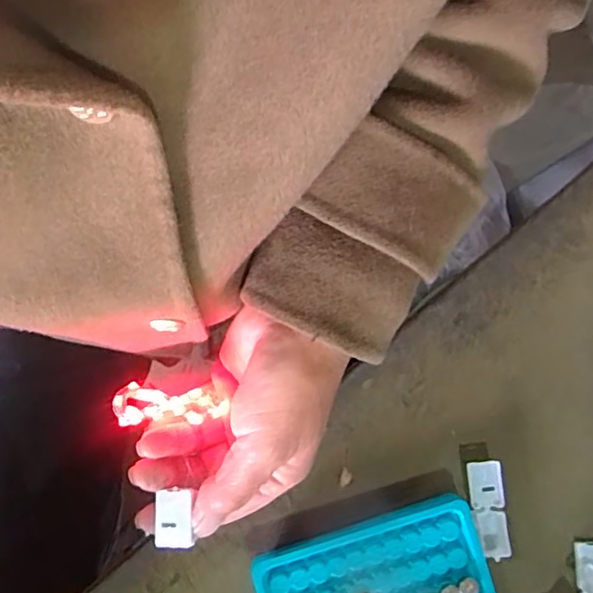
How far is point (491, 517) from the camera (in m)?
0.324
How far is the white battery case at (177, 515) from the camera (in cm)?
27.1
